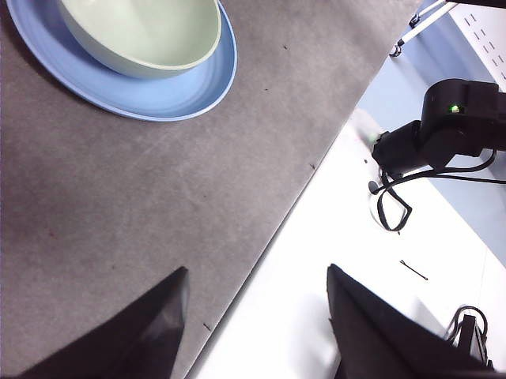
In the picture, do the jaws of the gripper sit to the left or to the right of the bowl at pixel (143,39)?
1. right
2. left
Answer:
1. right
Considering only the image, should the plate at pixel (183,96) be slid left or right to align with the gripper?
1. right
2. left
Answer:
1. right
Would the fingertips move past the plate at pixel (183,96) with the gripper advancing 110 mm?
1. Yes
2. No
Answer:
2. No
